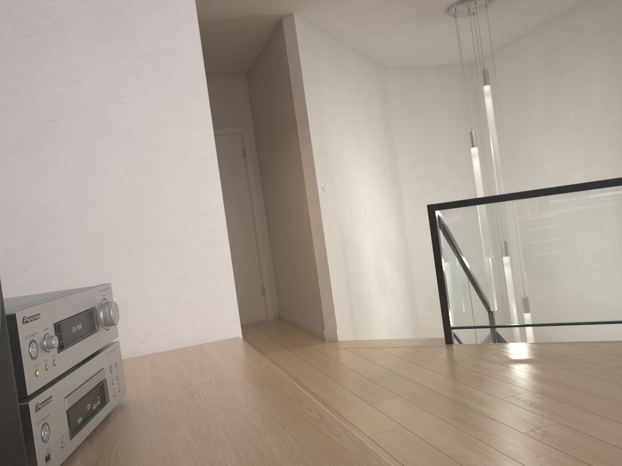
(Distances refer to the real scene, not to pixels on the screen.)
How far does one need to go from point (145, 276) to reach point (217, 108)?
4.91 metres

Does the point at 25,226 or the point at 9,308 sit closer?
the point at 9,308

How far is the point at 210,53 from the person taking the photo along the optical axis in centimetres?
504

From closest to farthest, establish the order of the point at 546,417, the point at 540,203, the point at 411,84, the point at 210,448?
the point at 210,448
the point at 546,417
the point at 540,203
the point at 411,84

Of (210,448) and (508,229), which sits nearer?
(210,448)

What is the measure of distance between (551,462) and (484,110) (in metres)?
5.42

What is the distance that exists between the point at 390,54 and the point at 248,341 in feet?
11.2

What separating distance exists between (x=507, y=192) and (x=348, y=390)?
4226 millimetres

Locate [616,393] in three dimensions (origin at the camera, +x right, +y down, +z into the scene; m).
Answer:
(1.42, 0.75, 2.50)

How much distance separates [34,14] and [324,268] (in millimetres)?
3500

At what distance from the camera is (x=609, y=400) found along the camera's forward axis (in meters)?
2.43

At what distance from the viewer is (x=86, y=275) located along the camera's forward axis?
42.6 inches

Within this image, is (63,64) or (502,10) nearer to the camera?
(63,64)

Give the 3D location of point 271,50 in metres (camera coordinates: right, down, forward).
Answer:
(-0.36, -1.65, 4.86)

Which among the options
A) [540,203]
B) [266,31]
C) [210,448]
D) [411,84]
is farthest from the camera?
[411,84]

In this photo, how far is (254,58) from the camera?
17.6 feet

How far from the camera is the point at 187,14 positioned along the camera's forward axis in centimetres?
116

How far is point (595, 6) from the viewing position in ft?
16.3

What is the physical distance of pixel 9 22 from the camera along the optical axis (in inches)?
41.5

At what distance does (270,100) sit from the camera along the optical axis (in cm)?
510

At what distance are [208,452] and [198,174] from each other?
711 mm

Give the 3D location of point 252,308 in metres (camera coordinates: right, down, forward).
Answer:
(-0.63, 0.82, 5.82)

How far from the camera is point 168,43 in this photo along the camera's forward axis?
115 cm
